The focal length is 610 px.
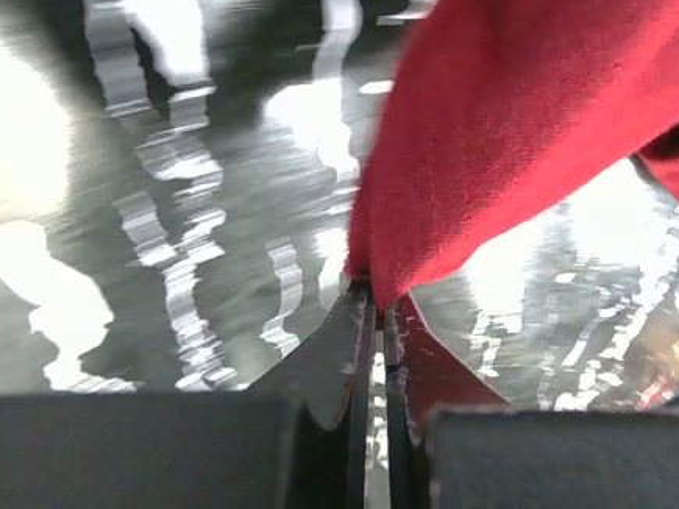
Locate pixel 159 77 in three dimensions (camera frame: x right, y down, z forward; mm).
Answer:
(-45, -44, 153)

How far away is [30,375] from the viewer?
197mm

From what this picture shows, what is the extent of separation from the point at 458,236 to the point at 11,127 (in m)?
0.11

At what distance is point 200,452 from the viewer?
0.110 feet

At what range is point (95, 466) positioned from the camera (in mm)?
33

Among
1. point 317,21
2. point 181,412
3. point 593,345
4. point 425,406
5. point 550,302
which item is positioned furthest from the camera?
point 593,345

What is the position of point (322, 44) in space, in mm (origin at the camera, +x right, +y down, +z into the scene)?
(-5, -57, 163)

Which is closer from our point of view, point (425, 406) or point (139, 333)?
point (425, 406)

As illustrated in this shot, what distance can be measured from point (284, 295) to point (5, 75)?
0.363 ft

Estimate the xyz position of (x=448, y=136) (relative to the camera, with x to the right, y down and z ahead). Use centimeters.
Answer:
(2.4, -2.6, 13.2)

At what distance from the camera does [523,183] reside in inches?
5.20

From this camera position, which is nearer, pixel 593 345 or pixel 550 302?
pixel 550 302

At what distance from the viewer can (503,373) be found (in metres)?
0.32

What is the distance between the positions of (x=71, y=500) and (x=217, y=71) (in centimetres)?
14.0

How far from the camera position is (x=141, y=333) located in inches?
8.01

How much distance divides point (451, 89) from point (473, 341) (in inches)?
6.83

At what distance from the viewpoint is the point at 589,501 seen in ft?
0.10

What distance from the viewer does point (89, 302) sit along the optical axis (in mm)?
188

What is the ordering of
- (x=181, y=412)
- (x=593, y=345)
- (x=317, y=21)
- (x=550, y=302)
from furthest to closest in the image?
(x=593, y=345) → (x=550, y=302) → (x=317, y=21) → (x=181, y=412)

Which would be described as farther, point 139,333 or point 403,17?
point 139,333

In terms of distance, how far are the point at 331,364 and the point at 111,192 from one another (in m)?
0.10

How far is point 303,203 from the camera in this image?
195 millimetres

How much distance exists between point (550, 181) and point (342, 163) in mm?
73
